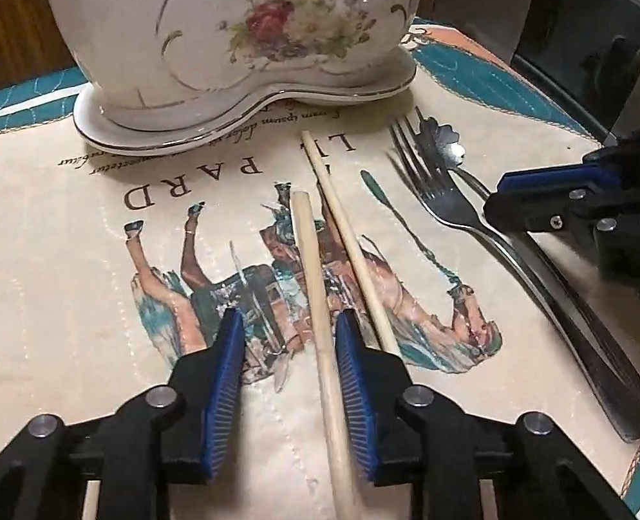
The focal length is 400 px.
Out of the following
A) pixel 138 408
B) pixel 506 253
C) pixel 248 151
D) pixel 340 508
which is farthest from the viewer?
pixel 248 151

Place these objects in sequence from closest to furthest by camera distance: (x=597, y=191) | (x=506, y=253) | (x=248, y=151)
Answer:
(x=597, y=191) → (x=506, y=253) → (x=248, y=151)

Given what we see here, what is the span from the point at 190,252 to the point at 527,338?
0.434 feet

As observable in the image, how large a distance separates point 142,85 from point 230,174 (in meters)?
0.055

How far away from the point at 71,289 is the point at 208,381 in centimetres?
7.9

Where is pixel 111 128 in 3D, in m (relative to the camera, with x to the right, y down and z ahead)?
(-0.092, -0.058, 0.152)

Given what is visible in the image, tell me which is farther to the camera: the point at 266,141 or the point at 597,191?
the point at 266,141

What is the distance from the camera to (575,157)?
0.202 metres

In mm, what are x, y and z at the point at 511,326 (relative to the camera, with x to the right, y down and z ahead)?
(73, 26, 138)

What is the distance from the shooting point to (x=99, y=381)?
110 millimetres

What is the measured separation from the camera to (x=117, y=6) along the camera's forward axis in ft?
0.321

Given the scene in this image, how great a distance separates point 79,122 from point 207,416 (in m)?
0.151

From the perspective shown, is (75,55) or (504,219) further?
(504,219)

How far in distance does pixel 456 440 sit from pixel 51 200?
17.9 centimetres

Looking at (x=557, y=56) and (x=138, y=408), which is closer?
(x=138, y=408)

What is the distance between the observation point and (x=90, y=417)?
0.336 ft

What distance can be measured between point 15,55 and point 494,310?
112.2 centimetres

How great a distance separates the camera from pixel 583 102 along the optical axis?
1.381 feet

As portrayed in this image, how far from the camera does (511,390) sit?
123mm

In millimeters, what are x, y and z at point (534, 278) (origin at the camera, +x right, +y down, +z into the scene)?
(91, 9, 150)

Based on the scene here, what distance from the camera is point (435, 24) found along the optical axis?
0.294 metres

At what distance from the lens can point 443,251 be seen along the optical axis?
0.512 ft

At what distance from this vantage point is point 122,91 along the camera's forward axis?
134 millimetres
